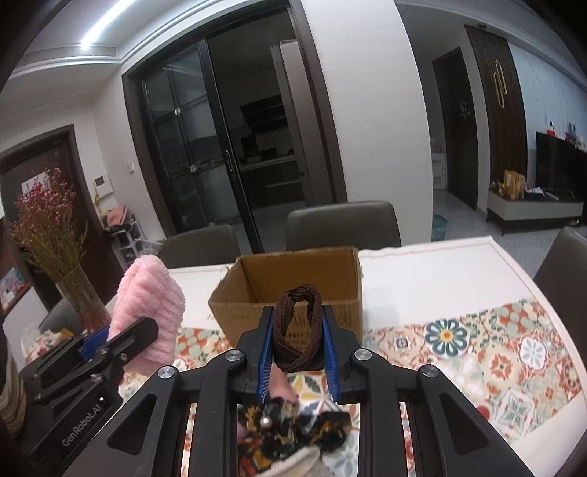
What is the Euclidean distance between the spot at (126, 202) and the spot at (483, 179), in inches? Format: JSON -> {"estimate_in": 149.5}
Tell me how far into the scene the spot at (338, 133) sits, measured from the camera. [inches] Format: JSON -> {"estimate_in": 47.1}
Give the pixel coordinates of the floral tile-pattern cloth. Format: JSON -> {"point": [477, 352]}
does the spot at (134, 185) sit closer to the lens than the dark brown twisted headband does
Format: JSON -> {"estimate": false}
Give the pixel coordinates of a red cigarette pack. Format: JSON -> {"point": null}
